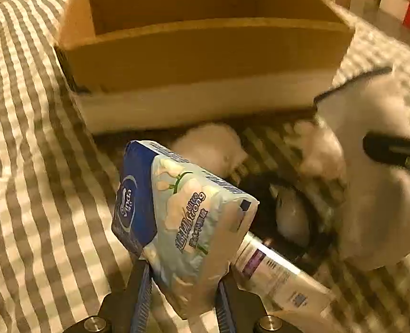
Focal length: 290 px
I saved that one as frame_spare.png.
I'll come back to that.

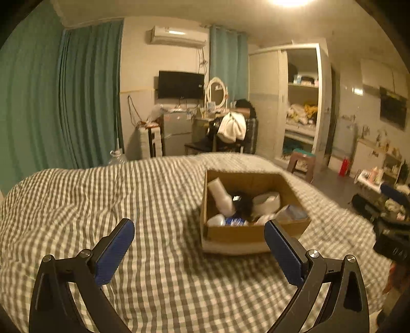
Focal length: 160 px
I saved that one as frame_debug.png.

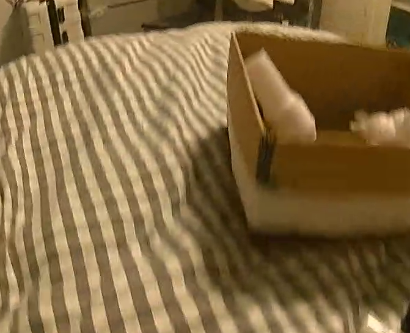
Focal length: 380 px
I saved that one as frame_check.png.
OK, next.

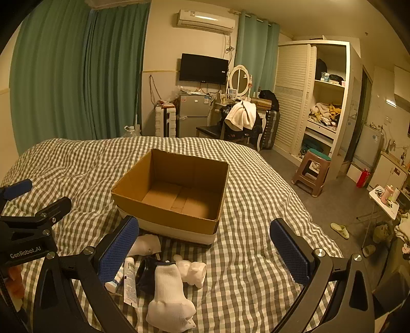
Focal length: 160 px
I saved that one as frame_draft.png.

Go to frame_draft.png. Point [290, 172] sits 2033 millimetres from the camera.
